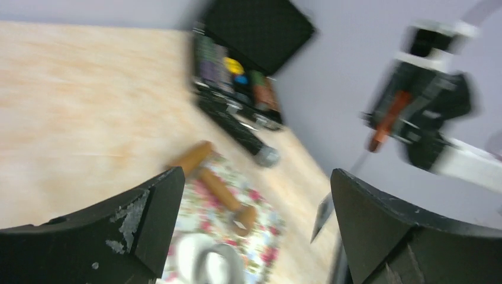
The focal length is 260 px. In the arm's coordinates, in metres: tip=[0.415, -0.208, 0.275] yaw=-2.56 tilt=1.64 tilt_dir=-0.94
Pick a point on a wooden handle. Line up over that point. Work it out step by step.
Wooden handle: at (211, 180)
Where the gripper would land: (117, 281)
Error right in the image ≈ 0.088 m
Error up in the image ≈ 0.170 m
Image right, in the arm's axes = (cos(yaw), sin(yaw)) = (cos(-2.56), sin(-2.56)) = (-0.836, -0.549)
Image up, in the arm's axes = (-sin(yaw), cos(yaw)) = (0.549, -0.836)
Move = error right · image right + error up · image up = 0.088 · (-0.836, -0.549) + 0.170 · (0.549, -0.836) = (0.020, -0.190) m
Target = tip + move = (0.415, -0.208) + (0.020, -0.190) = (0.435, -0.398) m
Length of the move = √(0.020² + (-0.190)²) = 0.191 m
Already lined up (within 0.02 m)? 0.191 ≥ 0.02, so no
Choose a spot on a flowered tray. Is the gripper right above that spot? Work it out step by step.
Flowered tray: at (203, 215)
Where the gripper would land: (117, 281)
Error right in the image ≈ 0.094 m
Error up in the image ≈ 0.117 m
Image right, in the arm's axes = (cos(yaw), sin(yaw)) = (cos(-2.56), sin(-2.56)) = (-0.836, -0.549)
Image up, in the arm's axes = (-sin(yaw), cos(yaw)) = (0.549, -0.836)
Move = error right · image right + error up · image up = 0.094 · (-0.836, -0.549) + 0.117 · (0.549, -0.836) = (-0.014, -0.149) m
Target = tip + move = (0.415, -0.208) + (-0.014, -0.149) = (0.401, -0.357) m
Length of the move = √((-0.014)² + (-0.149)²) = 0.150 m
Lined up (within 0.02 m)? 0.150 ≥ 0.02, so no
